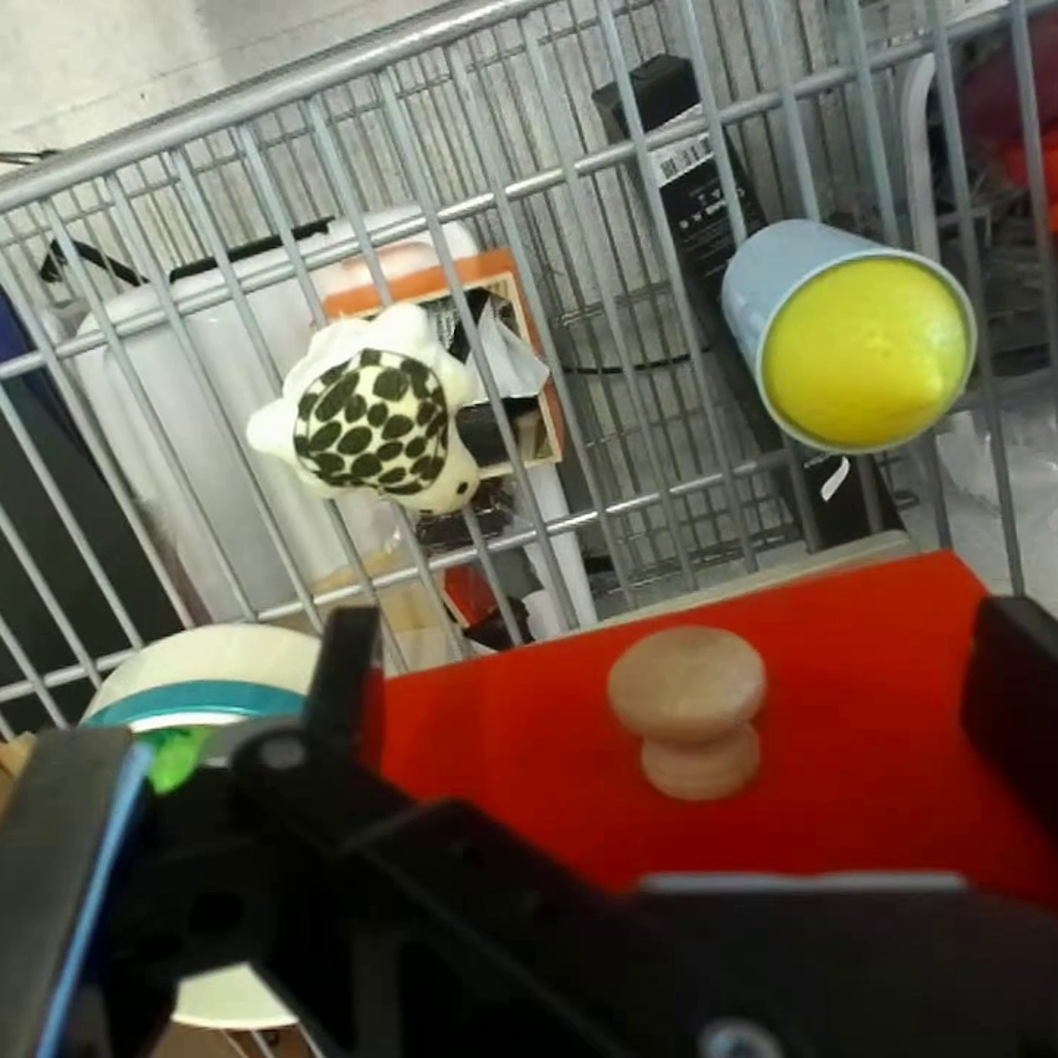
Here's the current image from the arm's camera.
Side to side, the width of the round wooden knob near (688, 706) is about 2.2 centimetres.
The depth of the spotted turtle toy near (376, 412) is 29.4 centimetres.
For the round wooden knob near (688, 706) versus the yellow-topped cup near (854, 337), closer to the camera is the round wooden knob.
